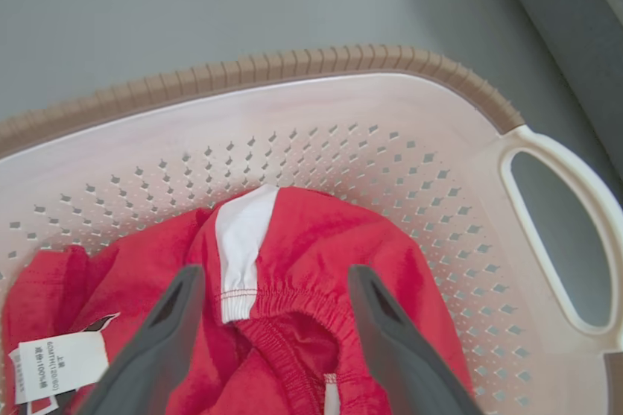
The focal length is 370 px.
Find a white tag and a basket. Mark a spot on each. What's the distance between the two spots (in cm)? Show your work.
White tag: pixel (65, 363), depth ≈ 16.4 cm
Basket: pixel (372, 124), depth ≈ 21.1 cm
Difference in the image plane ≈ 19.6 cm
Depth difference = 21.1 - 16.4 = 4.7 cm
Straight-line distance = √(difference in the image plane² + depth difference²) = √(19.6² + 4.7²) = 20.2 cm
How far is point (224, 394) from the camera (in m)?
0.192
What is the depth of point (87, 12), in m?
0.317
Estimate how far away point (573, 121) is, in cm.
41.0
